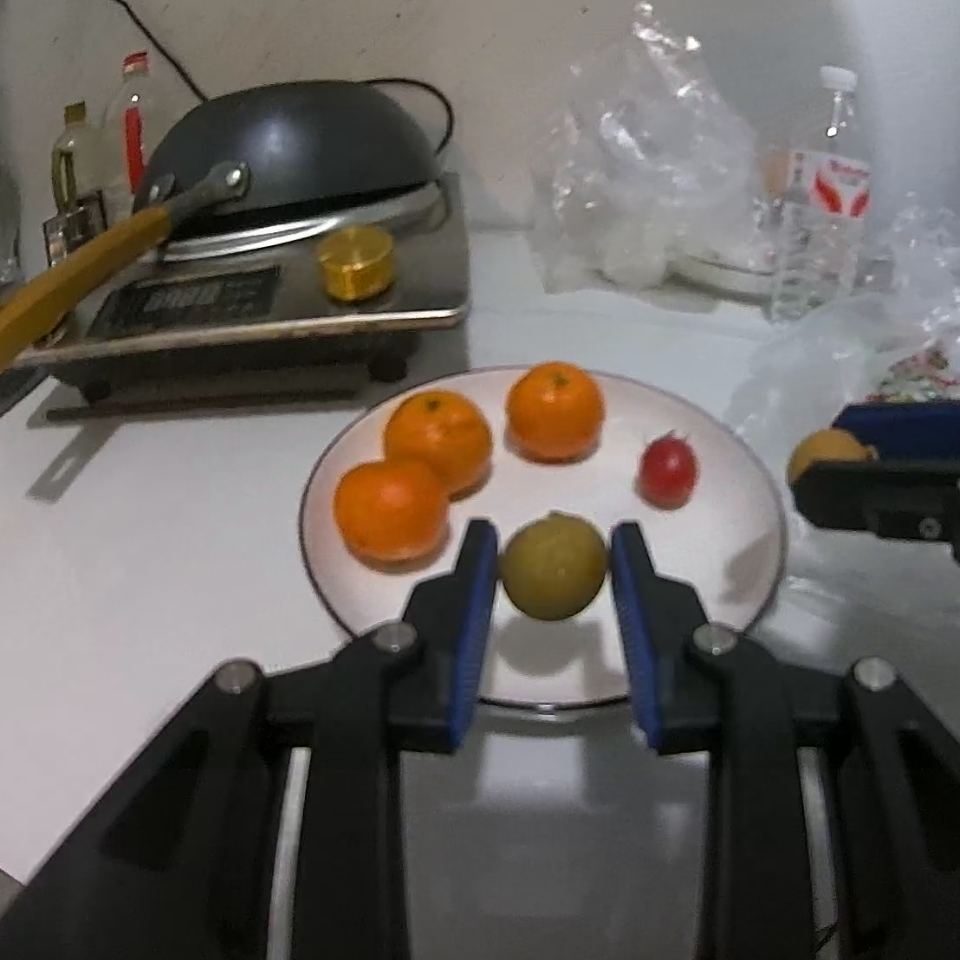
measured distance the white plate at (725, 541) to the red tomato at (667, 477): 3.4 cm.
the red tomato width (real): 2.4 cm.
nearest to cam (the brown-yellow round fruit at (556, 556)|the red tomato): The brown-yellow round fruit.
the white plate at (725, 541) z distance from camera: 19.2 cm.
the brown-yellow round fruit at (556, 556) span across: 2.5 cm.
